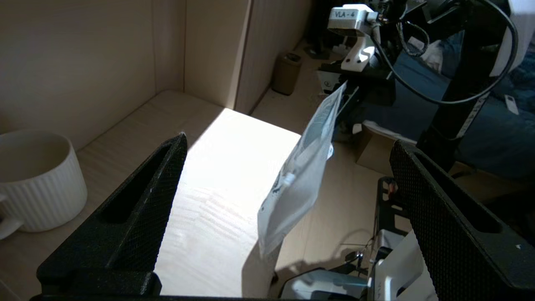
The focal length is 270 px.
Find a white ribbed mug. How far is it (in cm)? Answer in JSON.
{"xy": [35, 179], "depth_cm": 28.2}
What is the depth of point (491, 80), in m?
0.47
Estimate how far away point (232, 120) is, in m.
0.59
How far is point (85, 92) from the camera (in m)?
0.41
